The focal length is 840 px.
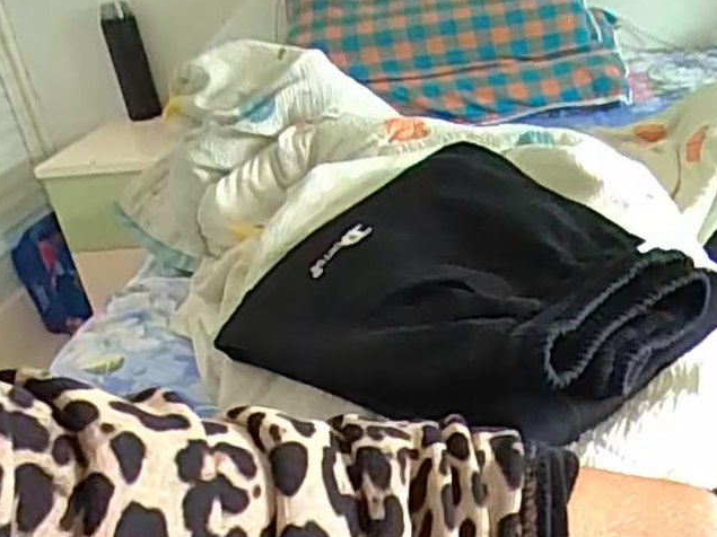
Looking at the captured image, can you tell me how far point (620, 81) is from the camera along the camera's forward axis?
154.8 centimetres

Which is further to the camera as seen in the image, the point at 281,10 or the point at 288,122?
the point at 281,10

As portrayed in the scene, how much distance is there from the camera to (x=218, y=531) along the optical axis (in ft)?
0.67

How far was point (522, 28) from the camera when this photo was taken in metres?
1.70

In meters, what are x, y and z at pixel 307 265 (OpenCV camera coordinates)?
(-0.038, -0.002, 0.663)

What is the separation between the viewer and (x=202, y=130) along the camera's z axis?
102.9 cm

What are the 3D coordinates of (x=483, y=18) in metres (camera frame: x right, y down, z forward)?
(0.261, -0.516, 1.741)

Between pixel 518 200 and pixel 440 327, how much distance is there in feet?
0.61

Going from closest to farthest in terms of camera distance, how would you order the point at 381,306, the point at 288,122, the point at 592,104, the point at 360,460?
1. the point at 360,460
2. the point at 381,306
3. the point at 288,122
4. the point at 592,104

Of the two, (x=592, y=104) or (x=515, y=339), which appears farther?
(x=592, y=104)

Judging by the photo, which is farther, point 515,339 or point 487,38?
point 487,38

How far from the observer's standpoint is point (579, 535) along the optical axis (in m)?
0.24

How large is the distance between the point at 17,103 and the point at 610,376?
2087 millimetres

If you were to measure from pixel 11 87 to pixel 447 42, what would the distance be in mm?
1188

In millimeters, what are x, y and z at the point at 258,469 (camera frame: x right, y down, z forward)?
(-26, 53, 225)

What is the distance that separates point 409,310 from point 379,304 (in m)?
0.03

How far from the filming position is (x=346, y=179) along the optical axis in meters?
0.77

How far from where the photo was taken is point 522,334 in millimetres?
474

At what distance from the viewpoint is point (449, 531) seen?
228 millimetres

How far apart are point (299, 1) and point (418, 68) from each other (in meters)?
0.34

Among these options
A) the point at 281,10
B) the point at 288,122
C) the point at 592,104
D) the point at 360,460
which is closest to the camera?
the point at 360,460

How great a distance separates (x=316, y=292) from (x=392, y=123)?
0.38 metres

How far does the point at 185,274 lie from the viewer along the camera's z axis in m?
1.14
